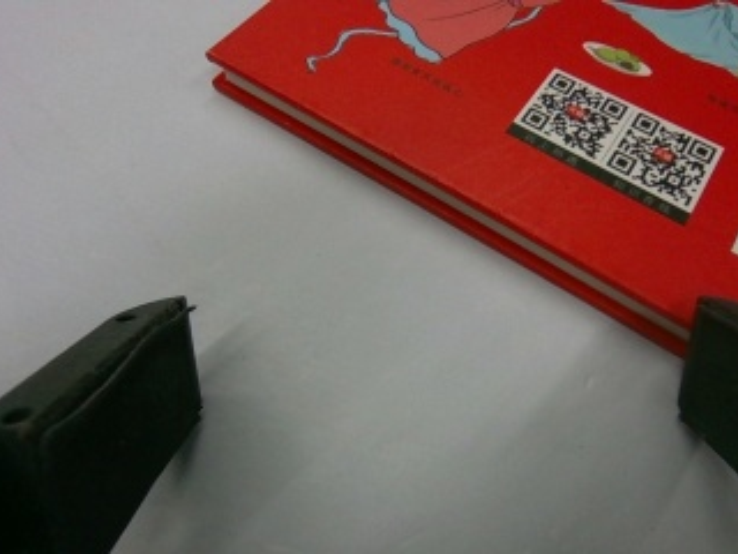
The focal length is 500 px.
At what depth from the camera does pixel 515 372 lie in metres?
0.098

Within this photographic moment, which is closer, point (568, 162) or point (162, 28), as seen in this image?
point (568, 162)

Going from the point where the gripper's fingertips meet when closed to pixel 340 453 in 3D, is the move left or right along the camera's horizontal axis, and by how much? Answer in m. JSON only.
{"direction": "left", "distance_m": 0.022}

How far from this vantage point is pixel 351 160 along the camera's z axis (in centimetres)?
12.0

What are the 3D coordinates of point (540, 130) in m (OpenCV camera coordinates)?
(0.039, -0.033, 0.110)

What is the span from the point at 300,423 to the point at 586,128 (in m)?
0.088

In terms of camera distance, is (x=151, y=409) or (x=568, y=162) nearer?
(x=151, y=409)

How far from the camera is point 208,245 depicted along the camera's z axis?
0.373 ft

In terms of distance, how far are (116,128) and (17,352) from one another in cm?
5.9

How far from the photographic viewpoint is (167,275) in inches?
4.35

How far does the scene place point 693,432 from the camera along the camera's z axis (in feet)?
0.300

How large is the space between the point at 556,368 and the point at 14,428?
0.284ft

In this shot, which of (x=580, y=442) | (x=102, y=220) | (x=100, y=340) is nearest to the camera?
(x=100, y=340)

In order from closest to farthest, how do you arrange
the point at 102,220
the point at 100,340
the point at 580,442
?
the point at 100,340 < the point at 580,442 < the point at 102,220

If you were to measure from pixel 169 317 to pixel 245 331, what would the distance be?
27 mm

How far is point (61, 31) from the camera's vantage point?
0.146m

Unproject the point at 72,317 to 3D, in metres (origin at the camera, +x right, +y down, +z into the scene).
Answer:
(-0.061, 0.008, 0.107)

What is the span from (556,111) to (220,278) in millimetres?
84

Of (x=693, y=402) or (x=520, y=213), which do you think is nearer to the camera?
(x=693, y=402)

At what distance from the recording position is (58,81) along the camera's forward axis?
0.450 ft

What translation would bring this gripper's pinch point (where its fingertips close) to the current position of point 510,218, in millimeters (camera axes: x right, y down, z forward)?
(13, -20, -12)

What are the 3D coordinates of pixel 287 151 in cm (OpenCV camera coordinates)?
(-2.0, -3.1, 12.5)

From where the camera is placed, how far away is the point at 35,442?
0.176 ft

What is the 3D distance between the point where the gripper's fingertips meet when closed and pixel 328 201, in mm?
36

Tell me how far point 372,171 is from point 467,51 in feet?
0.126

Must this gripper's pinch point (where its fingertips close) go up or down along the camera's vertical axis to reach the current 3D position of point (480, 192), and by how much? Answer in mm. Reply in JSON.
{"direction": "up", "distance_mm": 25}

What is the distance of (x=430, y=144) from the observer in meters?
0.109
